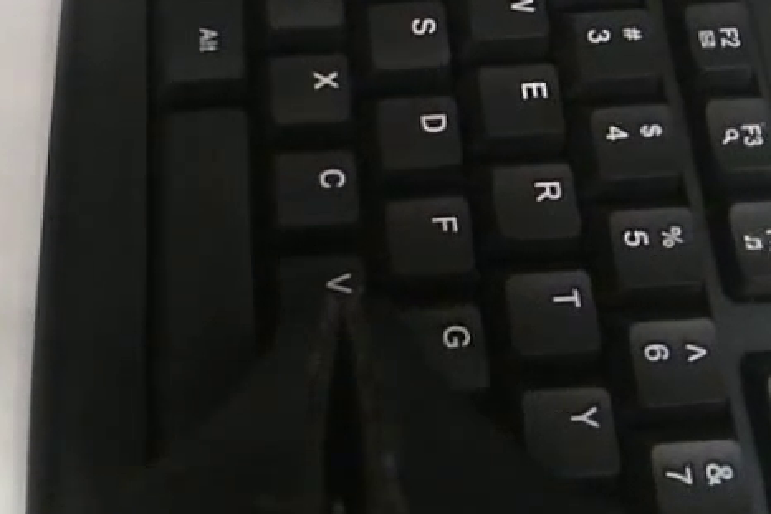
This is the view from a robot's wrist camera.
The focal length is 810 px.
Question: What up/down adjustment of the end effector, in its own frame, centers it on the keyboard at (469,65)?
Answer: The gripper should go 3.9 cm up.

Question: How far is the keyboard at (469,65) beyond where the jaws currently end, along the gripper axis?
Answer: Looks like 4.8 cm.

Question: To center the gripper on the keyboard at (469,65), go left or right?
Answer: I'd say right.

